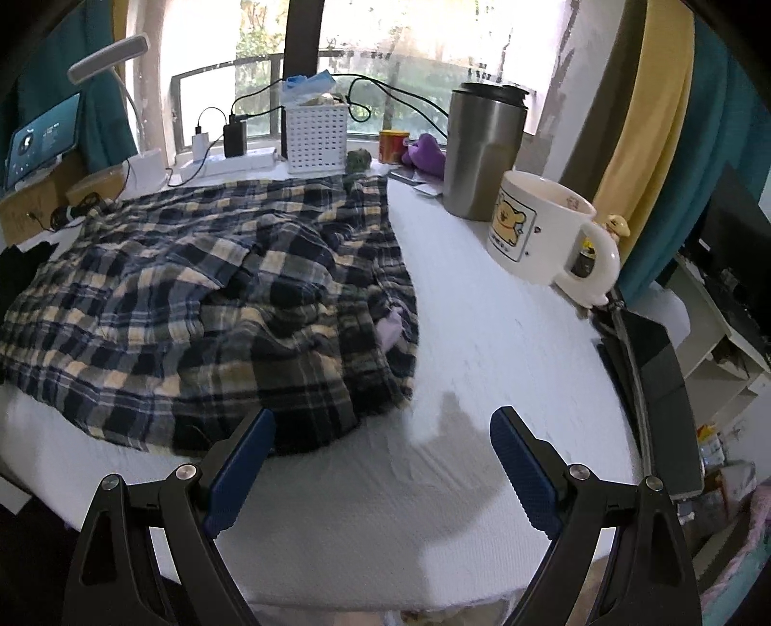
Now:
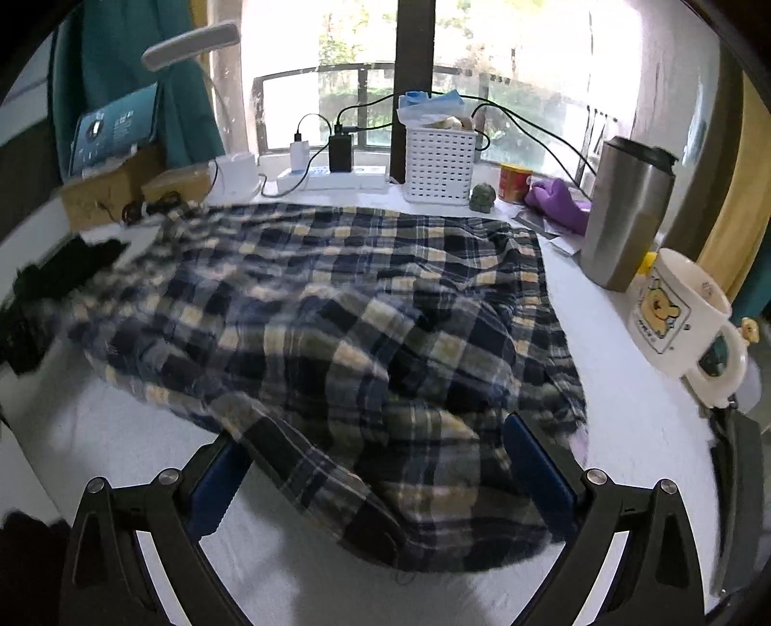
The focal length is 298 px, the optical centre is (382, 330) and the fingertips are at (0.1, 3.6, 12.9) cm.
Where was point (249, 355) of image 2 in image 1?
[128, 294]
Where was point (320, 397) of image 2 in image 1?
[164, 306]
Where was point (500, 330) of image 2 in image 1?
[317, 243]
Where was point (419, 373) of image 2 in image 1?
[252, 285]
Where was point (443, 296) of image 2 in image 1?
[274, 226]
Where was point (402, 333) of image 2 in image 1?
[239, 259]
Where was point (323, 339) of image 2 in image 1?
[174, 268]
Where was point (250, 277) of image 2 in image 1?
[141, 243]
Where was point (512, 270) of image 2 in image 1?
[353, 206]
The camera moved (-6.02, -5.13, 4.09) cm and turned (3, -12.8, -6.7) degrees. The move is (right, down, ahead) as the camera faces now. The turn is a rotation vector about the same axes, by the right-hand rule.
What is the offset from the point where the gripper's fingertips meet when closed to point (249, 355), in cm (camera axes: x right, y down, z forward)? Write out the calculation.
Same point in image 1: (128, 294)
Lens distortion: too large to triangulate
Depth ≈ 15.1 cm
Right of the camera ≈ -7.2 cm
Down from the camera ≈ 1.3 cm
Offset = (right, down, depth) − fingertips = (-7.2, 1.3, 15.1) − (0.1, 3.6, 12.9) = (-7.3, -2.3, 2.2) cm
Would closing now pinch that exact spot? no
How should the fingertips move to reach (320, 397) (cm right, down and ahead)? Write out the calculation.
Same point in image 1: (164, 306)
Lens distortion: too large to triangulate
Depth ≈ 14.1 cm
Right of the camera = (x − centre x) × depth / focal length = (320 − 382) × 14.1 / 298 = -2.9 cm
Down from the camera = (y − centre y) × depth / focal length = (397 − 330) × 14.1 / 298 = 3.2 cm
Offset = (right, down, depth) − fingertips = (-2.9, 3.2, 14.1) − (0.1, 3.6, 12.9) = (-3.0, -0.4, 1.2) cm
Would closing now pinch that exact spot? maybe
